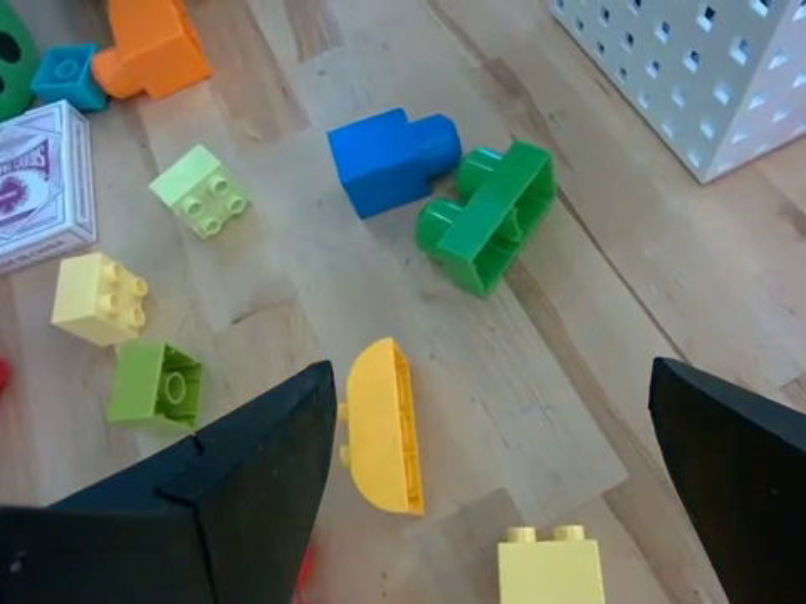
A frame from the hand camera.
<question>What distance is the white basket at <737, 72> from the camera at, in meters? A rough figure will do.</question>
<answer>0.20 m</answer>
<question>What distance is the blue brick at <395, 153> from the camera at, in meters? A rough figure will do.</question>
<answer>0.25 m</answer>
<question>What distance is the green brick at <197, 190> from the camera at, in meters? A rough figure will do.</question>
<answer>0.26 m</answer>
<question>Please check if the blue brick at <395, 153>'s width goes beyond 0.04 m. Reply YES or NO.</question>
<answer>YES</answer>
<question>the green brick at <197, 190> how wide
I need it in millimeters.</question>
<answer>31 mm</answer>
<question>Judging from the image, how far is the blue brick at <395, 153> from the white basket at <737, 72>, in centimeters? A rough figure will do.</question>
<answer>14 cm</answer>
